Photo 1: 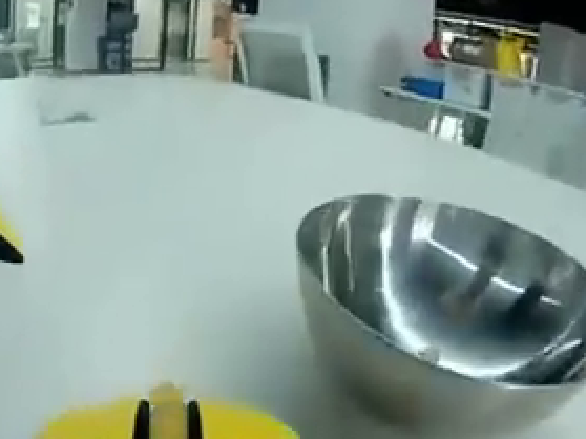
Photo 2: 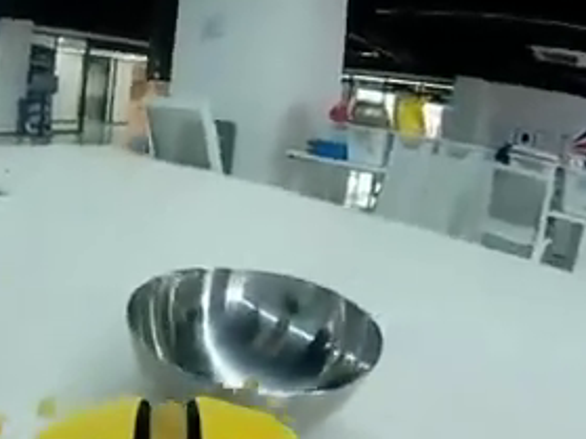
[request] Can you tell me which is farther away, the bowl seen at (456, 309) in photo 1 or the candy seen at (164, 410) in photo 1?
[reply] the bowl
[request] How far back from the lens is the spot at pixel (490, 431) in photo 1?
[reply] 17 cm
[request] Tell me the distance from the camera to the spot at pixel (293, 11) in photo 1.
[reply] 316 cm
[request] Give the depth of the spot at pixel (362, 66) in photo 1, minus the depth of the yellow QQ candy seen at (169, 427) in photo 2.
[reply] 281 cm
